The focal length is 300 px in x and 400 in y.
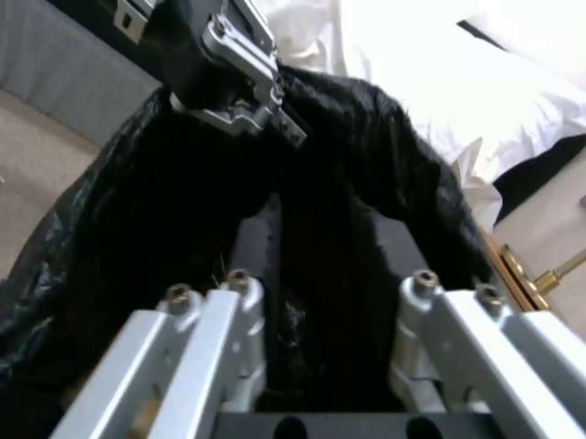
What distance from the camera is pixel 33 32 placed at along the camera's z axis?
0.54 meters

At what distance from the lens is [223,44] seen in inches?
5.90

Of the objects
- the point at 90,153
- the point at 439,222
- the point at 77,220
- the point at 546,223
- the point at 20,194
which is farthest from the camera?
the point at 546,223

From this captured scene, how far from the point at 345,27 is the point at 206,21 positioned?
512 mm

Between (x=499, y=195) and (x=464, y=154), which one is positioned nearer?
(x=464, y=154)

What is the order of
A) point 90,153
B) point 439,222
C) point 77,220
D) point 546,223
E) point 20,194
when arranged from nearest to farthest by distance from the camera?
point 77,220 < point 439,222 < point 20,194 < point 90,153 < point 546,223

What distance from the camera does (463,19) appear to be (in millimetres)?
1402

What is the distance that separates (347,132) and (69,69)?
0.62 m

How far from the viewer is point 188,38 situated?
147mm

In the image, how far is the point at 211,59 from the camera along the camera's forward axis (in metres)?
0.15

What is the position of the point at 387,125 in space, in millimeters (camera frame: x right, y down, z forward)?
(61, -46, 191)

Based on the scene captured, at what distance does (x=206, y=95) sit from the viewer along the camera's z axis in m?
0.16

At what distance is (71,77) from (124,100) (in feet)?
0.31

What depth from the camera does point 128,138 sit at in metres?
0.17

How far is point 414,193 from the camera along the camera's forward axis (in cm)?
19.0

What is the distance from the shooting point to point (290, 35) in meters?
0.56

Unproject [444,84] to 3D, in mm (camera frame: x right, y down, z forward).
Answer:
(374, -254, 729)

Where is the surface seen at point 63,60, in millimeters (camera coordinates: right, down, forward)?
(-434, -229, 556)

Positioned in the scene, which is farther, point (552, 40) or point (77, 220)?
point (552, 40)

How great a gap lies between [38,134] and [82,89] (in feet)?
0.35

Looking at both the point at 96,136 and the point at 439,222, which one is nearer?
the point at 439,222

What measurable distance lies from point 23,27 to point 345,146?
27.20 inches

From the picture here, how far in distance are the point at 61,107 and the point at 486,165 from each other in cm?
114.1
